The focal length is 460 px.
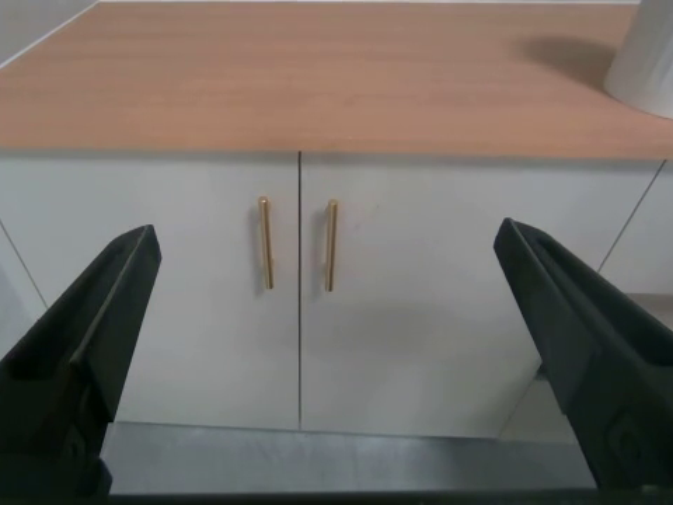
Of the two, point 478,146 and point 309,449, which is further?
point 309,449

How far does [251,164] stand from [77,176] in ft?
0.65

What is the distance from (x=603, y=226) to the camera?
55.8 cm

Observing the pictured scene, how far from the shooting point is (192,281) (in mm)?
607

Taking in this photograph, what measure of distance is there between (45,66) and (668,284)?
886 mm

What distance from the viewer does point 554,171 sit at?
502 millimetres

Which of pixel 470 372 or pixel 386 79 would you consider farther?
pixel 470 372

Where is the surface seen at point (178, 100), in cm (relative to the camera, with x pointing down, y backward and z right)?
(-17.7, -51.9, -18.4)

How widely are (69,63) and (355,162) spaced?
44.8 centimetres

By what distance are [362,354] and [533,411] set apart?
36.2 cm

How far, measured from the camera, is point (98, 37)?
0.72 meters

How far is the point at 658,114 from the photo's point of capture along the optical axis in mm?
518

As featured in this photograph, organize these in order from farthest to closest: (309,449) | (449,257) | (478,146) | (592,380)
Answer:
(309,449) > (449,257) > (478,146) > (592,380)

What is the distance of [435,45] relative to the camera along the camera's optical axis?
717mm

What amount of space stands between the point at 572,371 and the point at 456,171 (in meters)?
0.42

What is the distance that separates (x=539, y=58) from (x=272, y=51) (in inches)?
15.08

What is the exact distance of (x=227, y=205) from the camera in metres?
0.52

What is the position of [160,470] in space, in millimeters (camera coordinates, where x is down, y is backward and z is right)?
(444, -895, -359)

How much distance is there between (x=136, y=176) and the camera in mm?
490

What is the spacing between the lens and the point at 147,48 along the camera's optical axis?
67.1cm

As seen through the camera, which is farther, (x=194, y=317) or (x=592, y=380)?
(x=194, y=317)

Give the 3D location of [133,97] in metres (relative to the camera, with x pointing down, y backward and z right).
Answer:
(-0.184, -0.525, -0.241)

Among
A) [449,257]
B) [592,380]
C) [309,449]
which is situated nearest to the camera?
[592,380]
